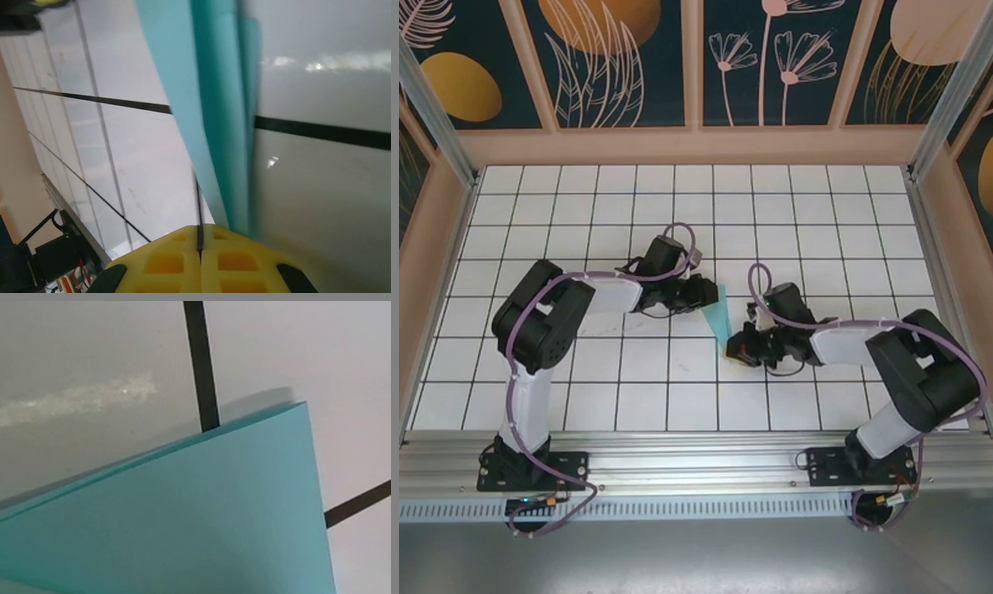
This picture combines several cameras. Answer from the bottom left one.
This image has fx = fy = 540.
The paper at (164,544) is how far from the camera? Tell me briefly.
Answer: Around 0.08 m.
Distance from the paper at (164,544) to the point at (343,315)? Tell me briefly.
Answer: Looks like 0.06 m.
What's the distance from my viewpoint to the point at (343,315)? Tell me briefly.
Answer: Close to 0.11 m.
How far would I have to move to get from the point at (184,497) to the point at (325,371) in a straight line? Tell me briefly.
Answer: Approximately 0.04 m.
Which is closest to the camera between the point at (387,563) and the point at (325,371)? Answer in a sentence.
Answer: The point at (325,371) is in front.
